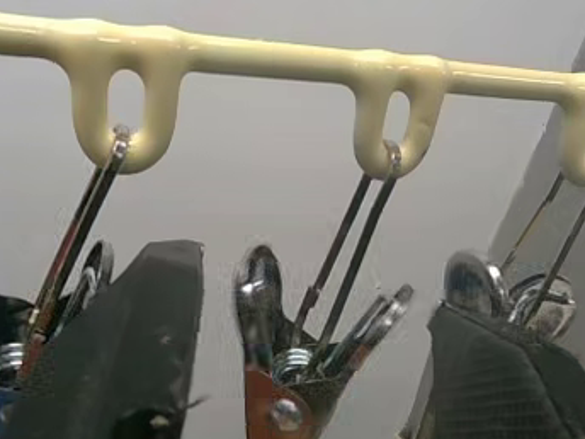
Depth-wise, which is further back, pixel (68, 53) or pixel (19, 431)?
Pixel (68, 53)
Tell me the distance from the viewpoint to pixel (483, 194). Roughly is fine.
893 mm
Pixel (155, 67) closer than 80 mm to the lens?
No
